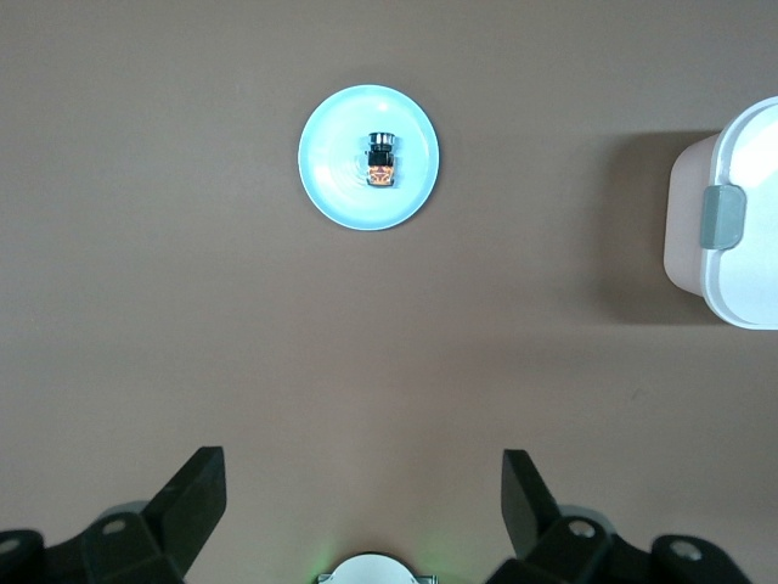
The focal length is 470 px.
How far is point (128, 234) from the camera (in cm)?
66.5
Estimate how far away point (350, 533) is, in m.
0.726
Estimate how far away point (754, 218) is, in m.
0.477
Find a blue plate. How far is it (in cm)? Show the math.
Position in the image: (333, 140)
Edge pixels: (368, 85), (368, 229)
Size in the image = 229 - 85 = 144 px
True size ≈ 18.4 cm
Distance from the camera = focal length × true size / size in the image = 470 × 18.4 / 144 = 60.1 cm
